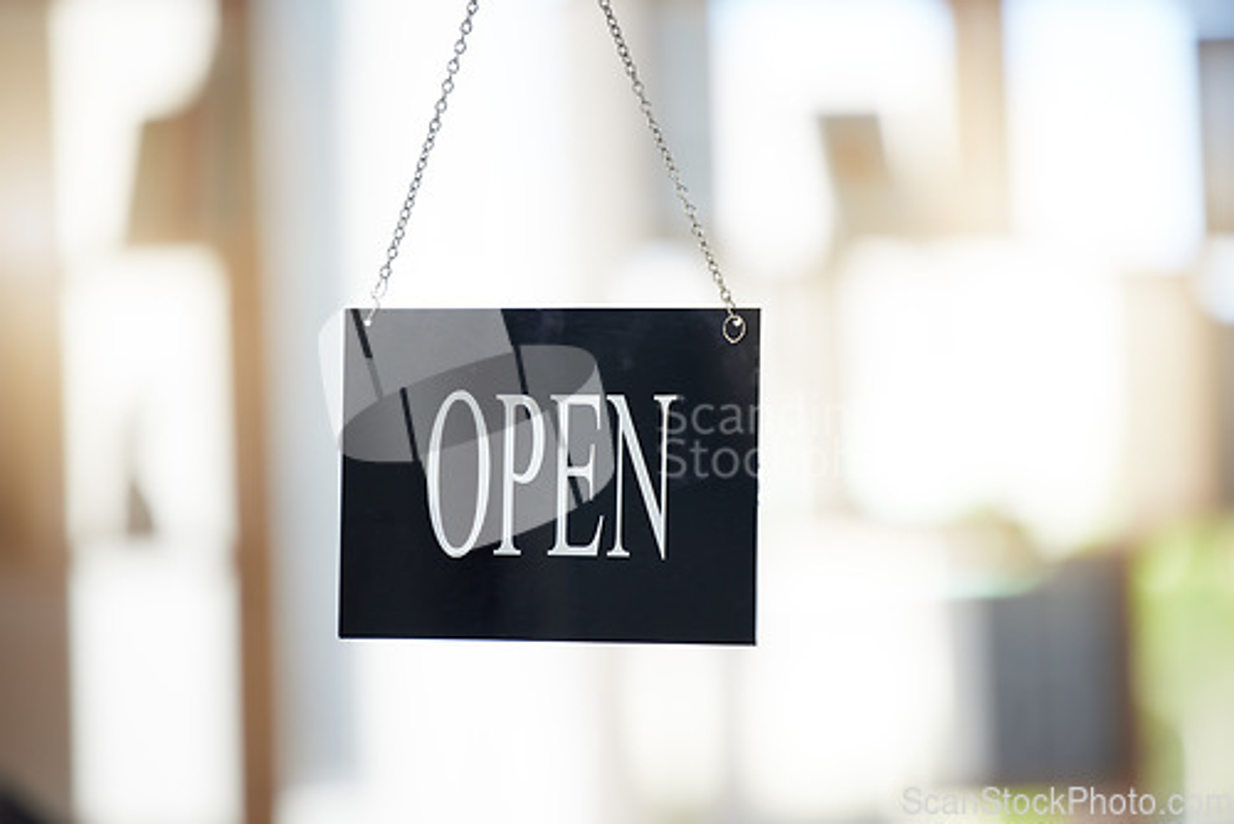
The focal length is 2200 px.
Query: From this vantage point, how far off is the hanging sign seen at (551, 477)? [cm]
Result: Approximately 131.2 centimetres.
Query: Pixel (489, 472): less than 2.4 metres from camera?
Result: yep
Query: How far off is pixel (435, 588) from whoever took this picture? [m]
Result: It's roughly 1.320 metres from the lens.
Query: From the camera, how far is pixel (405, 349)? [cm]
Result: The camera is 132.6 centimetres from pixel (405, 349).
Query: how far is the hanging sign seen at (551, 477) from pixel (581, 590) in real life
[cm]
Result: About 7.0 centimetres, straight-line.
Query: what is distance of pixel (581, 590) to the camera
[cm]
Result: It's about 131.4 centimetres away.
